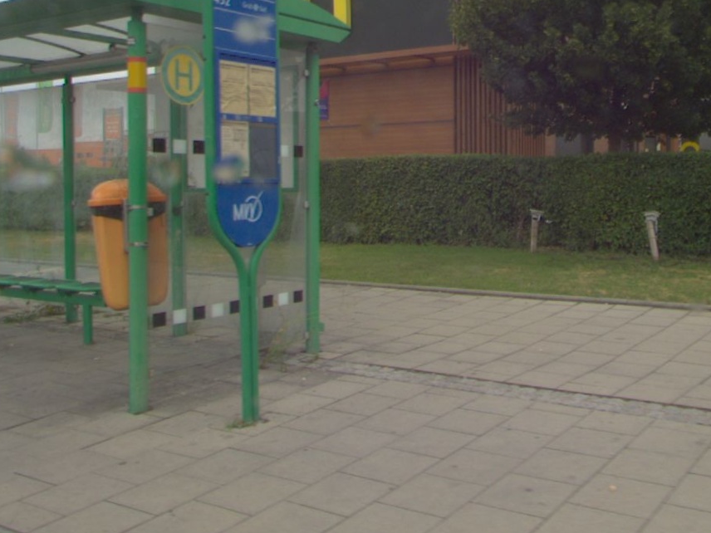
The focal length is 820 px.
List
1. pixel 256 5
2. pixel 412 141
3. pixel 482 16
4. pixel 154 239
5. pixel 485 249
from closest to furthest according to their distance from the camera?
pixel 256 5
pixel 154 239
pixel 482 16
pixel 485 249
pixel 412 141

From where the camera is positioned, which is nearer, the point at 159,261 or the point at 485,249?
the point at 159,261

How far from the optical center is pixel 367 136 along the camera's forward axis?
2137 centimetres

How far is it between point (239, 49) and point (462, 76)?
15.6m

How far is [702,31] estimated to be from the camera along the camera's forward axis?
974 centimetres

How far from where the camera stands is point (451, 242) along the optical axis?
12.7m

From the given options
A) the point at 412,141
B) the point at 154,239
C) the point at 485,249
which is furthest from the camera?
the point at 412,141

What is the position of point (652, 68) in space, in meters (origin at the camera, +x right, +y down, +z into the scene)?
(3.71, -2.37, 9.68)

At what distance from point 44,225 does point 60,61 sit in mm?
13652

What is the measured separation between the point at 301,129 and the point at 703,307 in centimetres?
379

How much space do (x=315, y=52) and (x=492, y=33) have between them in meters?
5.12

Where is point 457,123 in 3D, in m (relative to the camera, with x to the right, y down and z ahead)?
(2.50, -3.34, 19.50)

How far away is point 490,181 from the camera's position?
12.2 m

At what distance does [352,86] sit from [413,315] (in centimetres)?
1499

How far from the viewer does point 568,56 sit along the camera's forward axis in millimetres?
9827

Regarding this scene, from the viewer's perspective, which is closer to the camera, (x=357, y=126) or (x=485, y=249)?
(x=485, y=249)

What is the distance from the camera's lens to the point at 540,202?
1175 centimetres

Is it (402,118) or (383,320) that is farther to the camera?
(402,118)

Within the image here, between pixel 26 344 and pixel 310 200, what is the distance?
2.66 metres

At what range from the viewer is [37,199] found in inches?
798

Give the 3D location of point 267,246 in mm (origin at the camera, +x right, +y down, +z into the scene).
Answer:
(-477, -108, 4650)

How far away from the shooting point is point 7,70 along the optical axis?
8186 mm

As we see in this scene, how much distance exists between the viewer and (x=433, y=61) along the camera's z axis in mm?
19815
